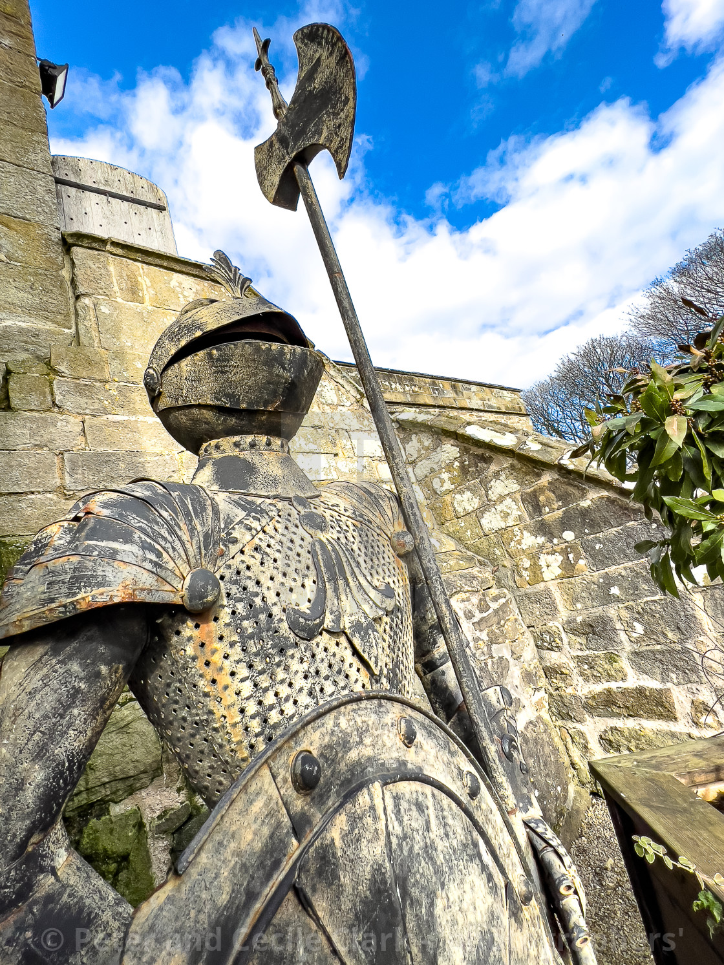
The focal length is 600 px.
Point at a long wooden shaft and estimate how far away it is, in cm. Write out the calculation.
Pixel: (405, 494)
Edge pixels: (299, 161), (512, 812)
Apparent size = sqrt((512 - 299)^2 + (812 - 161)^2) = 685 px
Actual size: about 110.9 cm
Distance from the camera = focal length * actual size / apparent size = 600 * 110.9 / 685 = 97.1 cm
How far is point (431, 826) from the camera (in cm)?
68.6
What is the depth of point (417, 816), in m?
0.682
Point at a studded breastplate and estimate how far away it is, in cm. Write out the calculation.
Pixel: (281, 628)
Edge pixels: (171, 747), (391, 504)
Apparent size = sqrt((391 - 171)^2 + (747 - 504)^2) = 328 px
Actual size: about 44.9 cm
Distance from the camera = focal length * actual size / apparent size = 600 * 44.9 / 328 = 82.1 cm
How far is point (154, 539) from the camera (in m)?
0.766
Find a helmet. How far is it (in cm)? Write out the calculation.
Pixel: (233, 367)
Edge pixels: (154, 409), (300, 330)
Apparent size = sqrt((300 - 154)^2 + (409 - 330)^2) = 166 px
Actual size: about 27.5 cm
Distance from the camera = focal length * actual size / apparent size = 600 * 27.5 / 166 = 99.4 cm
